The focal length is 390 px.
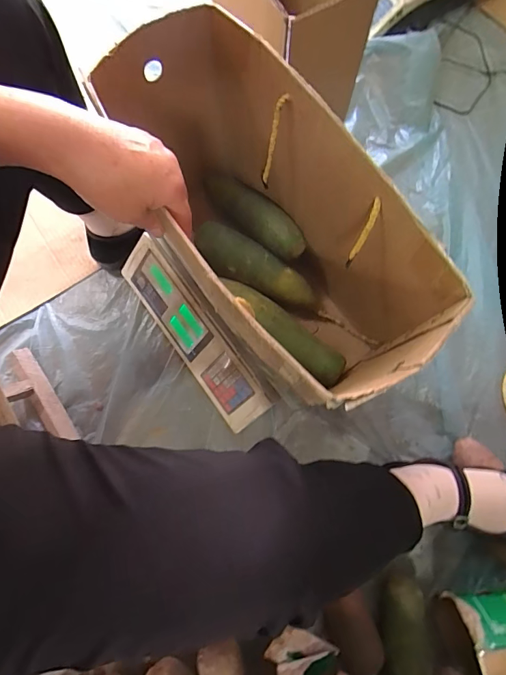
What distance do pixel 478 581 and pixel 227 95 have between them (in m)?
0.735

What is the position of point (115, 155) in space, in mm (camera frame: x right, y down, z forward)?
(-96, -126, 266)

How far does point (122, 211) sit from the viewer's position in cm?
30.0

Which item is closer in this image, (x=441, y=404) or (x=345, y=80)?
(x=441, y=404)

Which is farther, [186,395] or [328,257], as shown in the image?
[186,395]

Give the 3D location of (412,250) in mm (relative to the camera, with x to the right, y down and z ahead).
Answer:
(133, -73, 329)

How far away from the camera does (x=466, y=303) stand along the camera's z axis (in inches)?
11.65

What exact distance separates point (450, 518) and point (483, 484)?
0.062m

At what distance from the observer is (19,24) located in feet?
1.011

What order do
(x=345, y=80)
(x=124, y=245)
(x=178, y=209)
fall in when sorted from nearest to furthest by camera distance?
(x=178, y=209), (x=124, y=245), (x=345, y=80)

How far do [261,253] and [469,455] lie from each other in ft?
1.398

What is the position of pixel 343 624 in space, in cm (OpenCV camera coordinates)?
(12.0, 38.2, 52.9)

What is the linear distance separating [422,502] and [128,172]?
18.14 inches

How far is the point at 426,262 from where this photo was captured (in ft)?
1.049

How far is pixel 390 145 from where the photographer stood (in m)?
0.751

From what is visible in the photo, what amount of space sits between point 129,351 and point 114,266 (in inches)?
5.78

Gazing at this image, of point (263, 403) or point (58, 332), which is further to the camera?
point (58, 332)

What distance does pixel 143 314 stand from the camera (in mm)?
668

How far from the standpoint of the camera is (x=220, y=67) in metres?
0.391

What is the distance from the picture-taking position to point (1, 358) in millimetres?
651

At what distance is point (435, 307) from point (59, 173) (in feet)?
1.024

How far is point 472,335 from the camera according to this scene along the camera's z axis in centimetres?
67.3

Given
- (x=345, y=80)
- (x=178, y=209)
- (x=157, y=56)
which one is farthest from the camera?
(x=345, y=80)
